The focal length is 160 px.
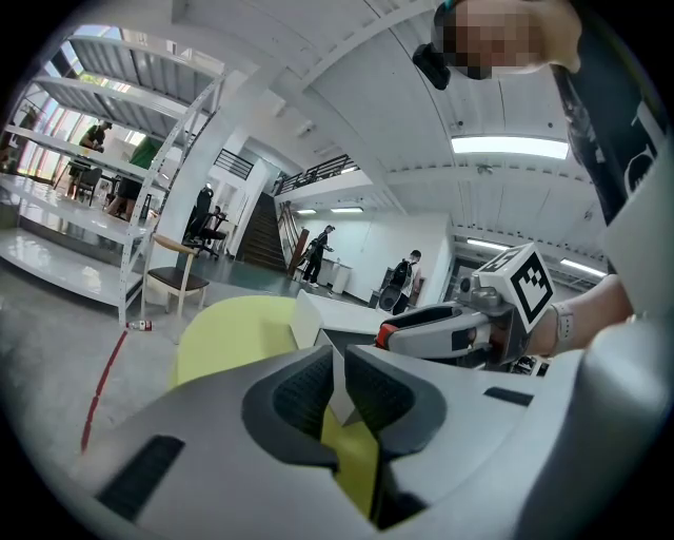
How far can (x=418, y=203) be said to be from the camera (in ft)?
10.264

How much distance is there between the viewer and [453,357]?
0.116 m

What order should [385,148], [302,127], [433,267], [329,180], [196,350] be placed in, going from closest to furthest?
1. [196,350]
2. [385,148]
3. [433,267]
4. [329,180]
5. [302,127]

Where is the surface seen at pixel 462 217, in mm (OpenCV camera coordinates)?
(2743, -1124, 2847)

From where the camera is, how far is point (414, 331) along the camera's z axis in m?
0.132

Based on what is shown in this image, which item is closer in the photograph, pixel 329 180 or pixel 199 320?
pixel 199 320

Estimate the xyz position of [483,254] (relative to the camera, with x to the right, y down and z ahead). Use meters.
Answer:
(4.296, -0.429, 3.665)

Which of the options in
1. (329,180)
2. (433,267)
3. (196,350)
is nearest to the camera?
(196,350)

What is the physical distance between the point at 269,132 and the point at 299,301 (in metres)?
8.088

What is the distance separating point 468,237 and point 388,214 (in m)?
1.974

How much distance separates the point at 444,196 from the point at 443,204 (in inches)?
10.50

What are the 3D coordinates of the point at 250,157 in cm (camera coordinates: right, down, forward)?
(-387.4, -500.4, 574.9)

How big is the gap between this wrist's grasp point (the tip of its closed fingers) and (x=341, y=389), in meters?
0.090

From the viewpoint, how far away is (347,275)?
13.253 ft

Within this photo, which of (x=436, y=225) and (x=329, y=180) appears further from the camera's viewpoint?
(x=329, y=180)

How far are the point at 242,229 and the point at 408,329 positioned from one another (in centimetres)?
360.4

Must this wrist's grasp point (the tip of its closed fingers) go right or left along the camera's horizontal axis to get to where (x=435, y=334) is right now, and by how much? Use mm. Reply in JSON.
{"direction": "right", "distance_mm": 79}

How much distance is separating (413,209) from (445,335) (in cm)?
400.9

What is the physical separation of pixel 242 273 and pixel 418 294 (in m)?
3.232

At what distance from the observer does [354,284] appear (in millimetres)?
4052

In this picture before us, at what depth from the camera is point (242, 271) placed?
235.3cm

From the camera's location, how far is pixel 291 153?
6.149 metres

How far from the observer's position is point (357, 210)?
3967 mm

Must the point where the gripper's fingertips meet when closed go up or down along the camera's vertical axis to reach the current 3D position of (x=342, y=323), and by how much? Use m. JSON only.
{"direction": "down", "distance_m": 0.031}

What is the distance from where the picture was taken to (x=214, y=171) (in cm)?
458.9

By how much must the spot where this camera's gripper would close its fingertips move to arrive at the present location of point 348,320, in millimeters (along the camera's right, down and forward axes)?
(11, 34, 155)

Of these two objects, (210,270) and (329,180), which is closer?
(210,270)
